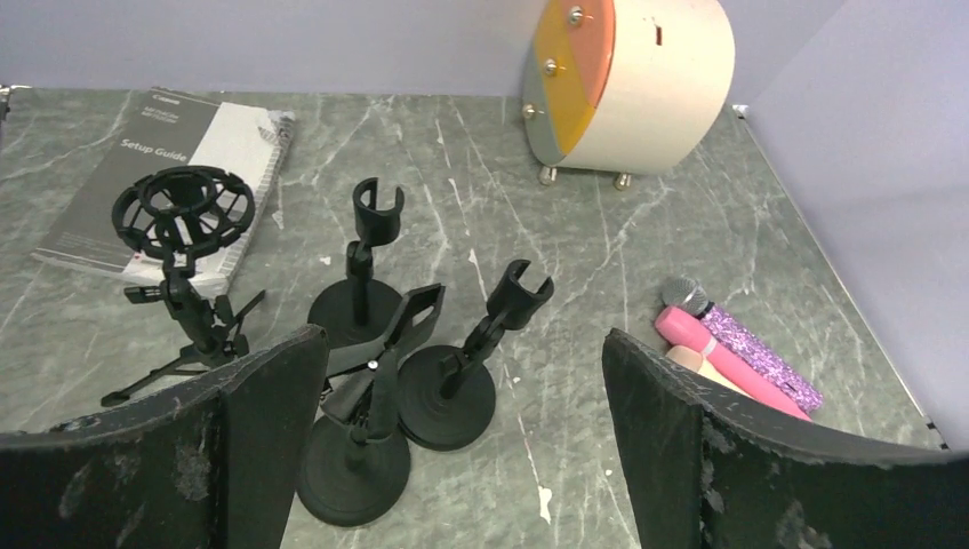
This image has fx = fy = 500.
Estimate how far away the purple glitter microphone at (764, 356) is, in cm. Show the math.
True span: about 24.3 cm
Edge pixels: (668, 282), (821, 401)
Span in the image = sqrt((821 - 668)^2 + (401 - 282)^2) = 194 px
Depth = focal length * true span / span in the image = 500 * 24.3 / 194 = 62.6 cm
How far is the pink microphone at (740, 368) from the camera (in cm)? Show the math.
True span: about 21.0 cm
Edge pixels: (659, 315), (799, 408)
Span in the image = sqrt((799 - 659)^2 + (408 - 315)^2) = 168 px
Depth = focal length * true span / span in the image = 500 * 21.0 / 168 = 62.5 cm
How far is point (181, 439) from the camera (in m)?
0.08
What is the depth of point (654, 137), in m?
0.61
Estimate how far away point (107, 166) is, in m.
0.55
